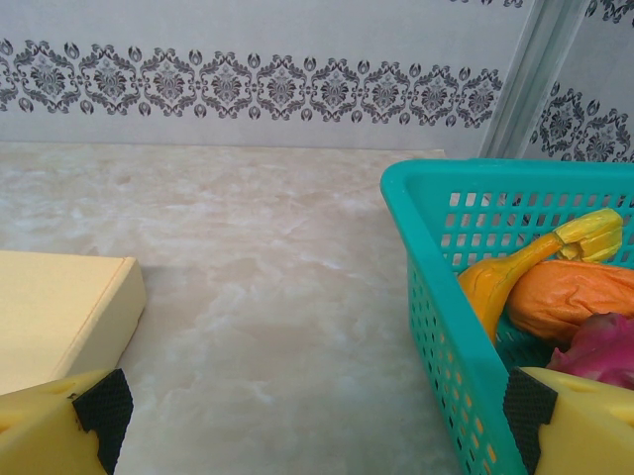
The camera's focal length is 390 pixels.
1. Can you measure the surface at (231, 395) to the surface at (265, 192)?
Roughly 21.7 centimeters.
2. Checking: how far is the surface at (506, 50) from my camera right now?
I'd estimate 43.6 centimeters.
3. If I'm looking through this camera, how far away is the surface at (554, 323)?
22.4 centimeters from the camera.
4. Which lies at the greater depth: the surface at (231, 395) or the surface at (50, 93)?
The surface at (50, 93) is deeper.
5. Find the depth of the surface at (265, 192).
Around 38.6 centimeters.
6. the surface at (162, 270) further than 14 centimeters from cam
yes
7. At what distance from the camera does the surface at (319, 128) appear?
I'd say 46.3 centimeters.
